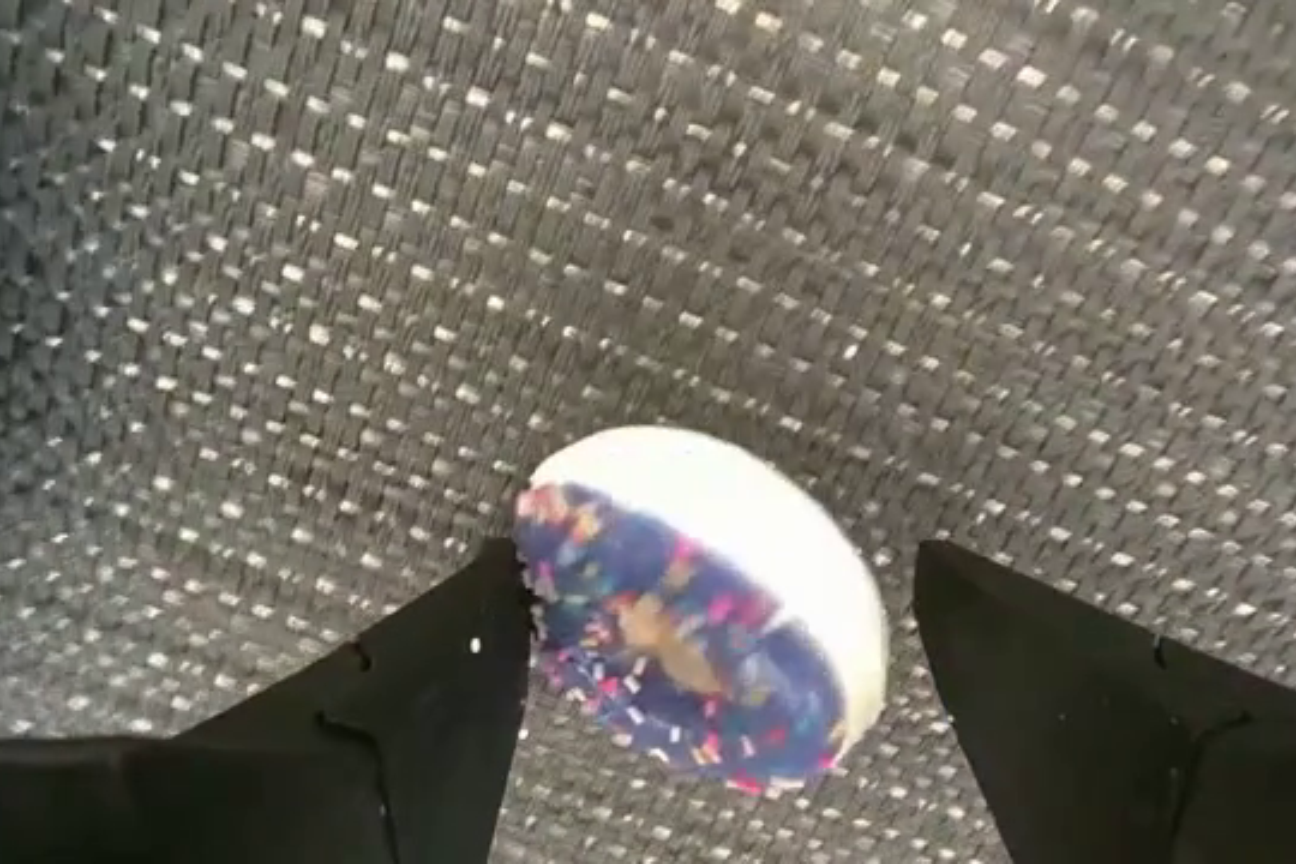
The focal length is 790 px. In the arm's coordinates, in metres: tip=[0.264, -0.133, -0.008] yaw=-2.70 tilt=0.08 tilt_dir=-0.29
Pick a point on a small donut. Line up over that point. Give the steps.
Small donut: pixel (699, 625)
Where the gripper would land: (732, 576)
Gap right in the picture ~ -0.005 m
Gap up in the picture ~ 0.004 m
Picture right, in the arm's axes = (cos(yaw), sin(yaw)) = (cos(-2.70), sin(-2.70)) = (-0.904, -0.427)
Picture up, in the arm's axes = (-sin(yaw), cos(yaw)) = (0.427, -0.904)
Move = gap right * picture right + gap up * picture up = -0.005 * (-0.904, -0.427) + 0.004 * (0.427, -0.904) = (0.006, -0.001) m
Target = tip + move = (0.264, -0.133) + (0.006, -0.001) = (0.270, -0.134) m
Distance to move = sqrt(0.006**2 + (-0.001)**2) = 0.006 m
Lined up already (within 0.02 m)? 0.006 < 0.02, so yes
